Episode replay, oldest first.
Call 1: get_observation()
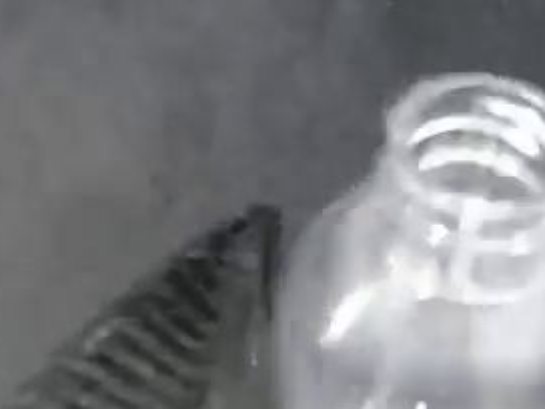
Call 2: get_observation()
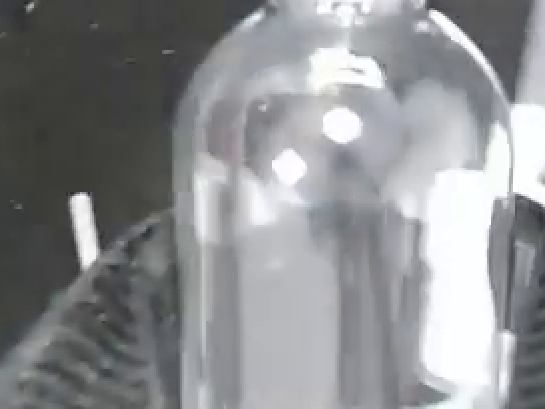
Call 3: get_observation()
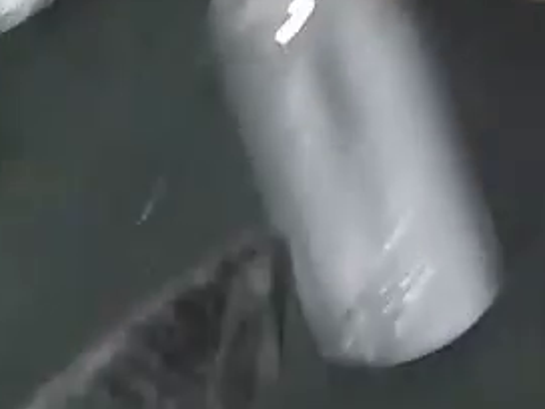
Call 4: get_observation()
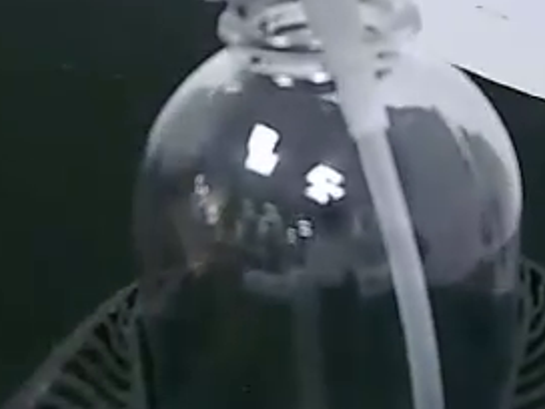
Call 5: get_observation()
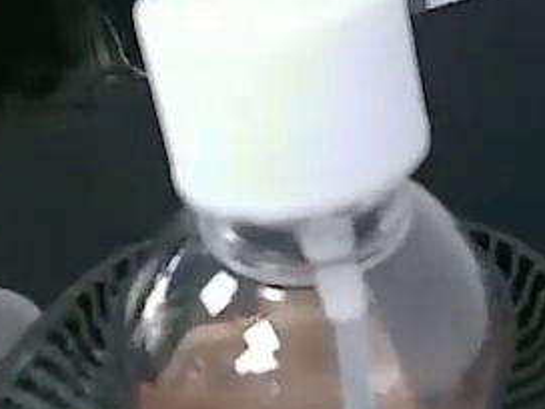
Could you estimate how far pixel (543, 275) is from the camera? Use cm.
10.8 cm
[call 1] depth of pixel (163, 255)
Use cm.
16.5 cm
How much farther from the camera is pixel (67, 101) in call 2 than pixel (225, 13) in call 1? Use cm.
5.2 cm
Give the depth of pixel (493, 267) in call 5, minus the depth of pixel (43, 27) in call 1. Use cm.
-3.2 cm
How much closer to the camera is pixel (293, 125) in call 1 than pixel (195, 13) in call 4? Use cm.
21.5 cm
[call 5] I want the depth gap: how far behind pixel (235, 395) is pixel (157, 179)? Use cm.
24.8 cm
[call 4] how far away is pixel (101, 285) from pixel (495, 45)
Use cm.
21.5 cm
